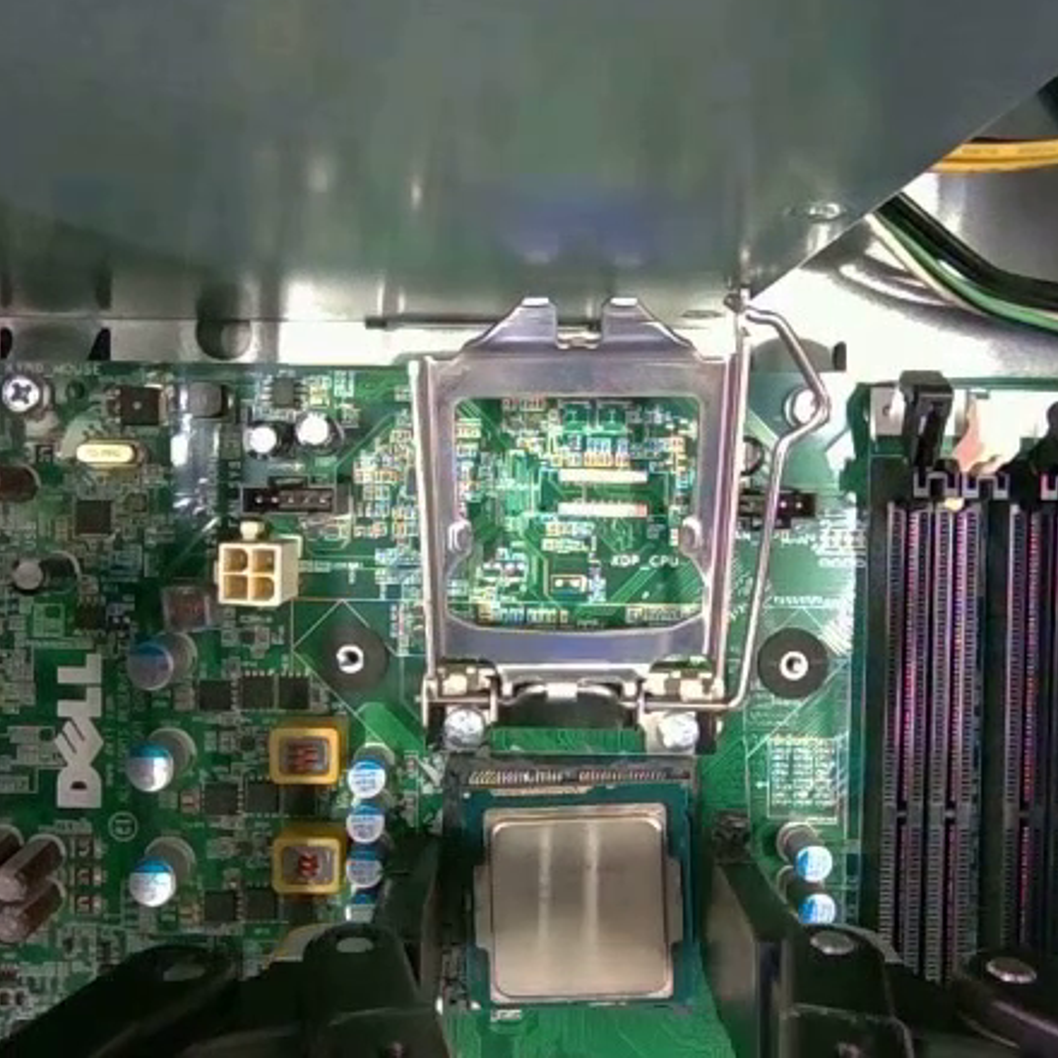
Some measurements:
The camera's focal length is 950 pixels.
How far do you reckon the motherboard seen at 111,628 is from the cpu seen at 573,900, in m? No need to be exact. 0.09m
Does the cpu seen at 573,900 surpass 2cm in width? yes
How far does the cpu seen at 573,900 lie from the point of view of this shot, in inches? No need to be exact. 6in
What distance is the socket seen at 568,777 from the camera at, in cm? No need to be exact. 16cm
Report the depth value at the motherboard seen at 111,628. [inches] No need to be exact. 6in
